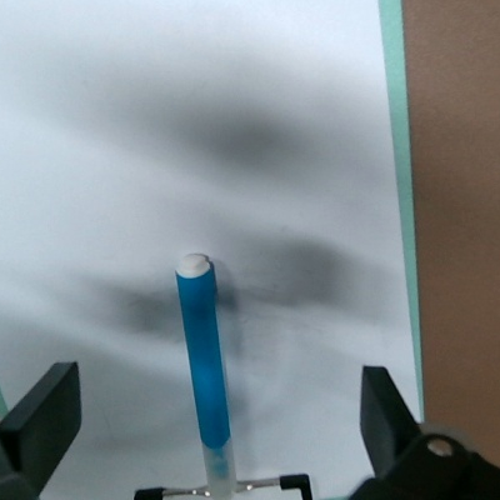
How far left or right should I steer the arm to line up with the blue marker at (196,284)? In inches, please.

0.6 in to the left

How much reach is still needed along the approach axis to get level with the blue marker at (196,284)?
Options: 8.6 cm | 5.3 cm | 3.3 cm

5.3 cm

